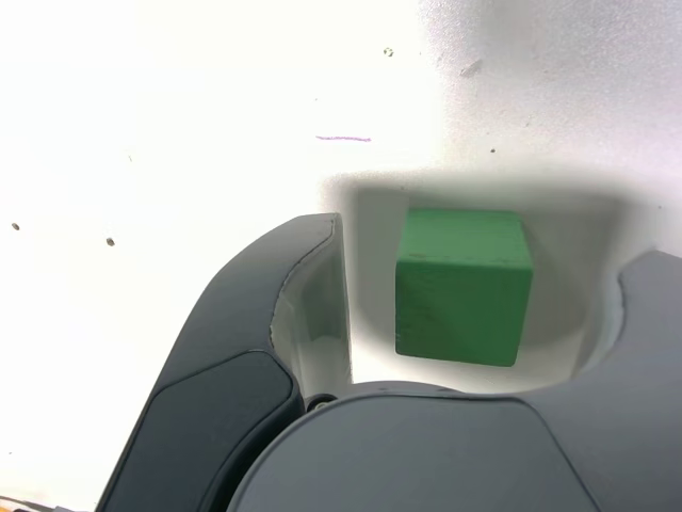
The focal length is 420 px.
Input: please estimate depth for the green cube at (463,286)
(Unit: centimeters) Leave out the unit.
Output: 12.8
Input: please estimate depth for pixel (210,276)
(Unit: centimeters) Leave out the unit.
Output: 20.5
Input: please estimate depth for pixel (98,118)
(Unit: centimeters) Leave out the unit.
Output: 17.4
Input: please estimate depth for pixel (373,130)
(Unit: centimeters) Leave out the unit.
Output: 15.0
